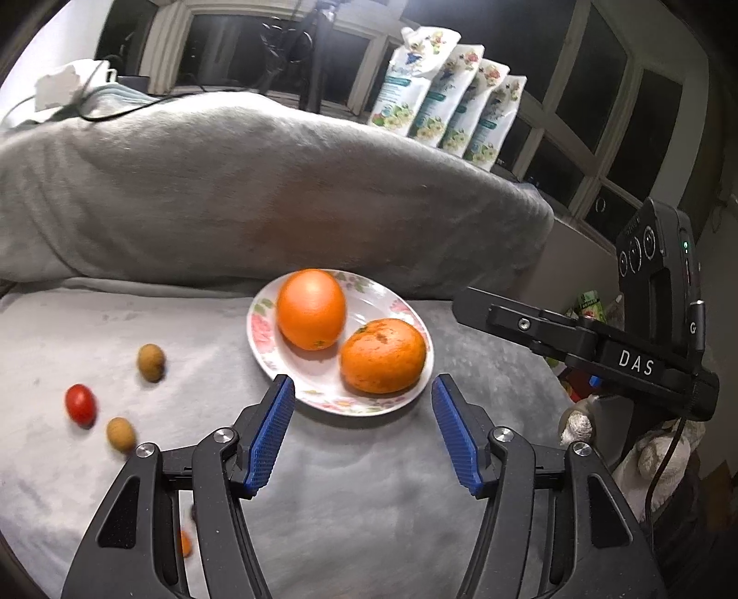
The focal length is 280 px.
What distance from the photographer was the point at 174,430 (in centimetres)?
16.6

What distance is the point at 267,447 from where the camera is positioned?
81 millimetres

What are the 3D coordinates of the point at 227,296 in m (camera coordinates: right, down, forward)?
(-0.151, -0.012, 0.290)

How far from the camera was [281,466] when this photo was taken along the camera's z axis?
0.179 meters

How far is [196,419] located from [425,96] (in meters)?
0.507

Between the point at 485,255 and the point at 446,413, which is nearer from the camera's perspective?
the point at 446,413

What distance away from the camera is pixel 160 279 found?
0.255 meters

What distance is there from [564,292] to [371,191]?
23.02 inches

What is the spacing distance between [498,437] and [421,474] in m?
0.163

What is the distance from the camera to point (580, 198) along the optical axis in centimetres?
138.4

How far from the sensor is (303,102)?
0.318 meters

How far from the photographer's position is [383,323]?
0.766 ft

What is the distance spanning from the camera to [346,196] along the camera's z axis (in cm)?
26.1

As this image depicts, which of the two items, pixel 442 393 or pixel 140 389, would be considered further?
pixel 140 389

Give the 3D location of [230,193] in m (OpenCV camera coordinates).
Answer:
(-0.117, -0.099, 0.216)

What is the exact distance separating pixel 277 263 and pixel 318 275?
6.3 cm

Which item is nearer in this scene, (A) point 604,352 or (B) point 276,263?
(A) point 604,352
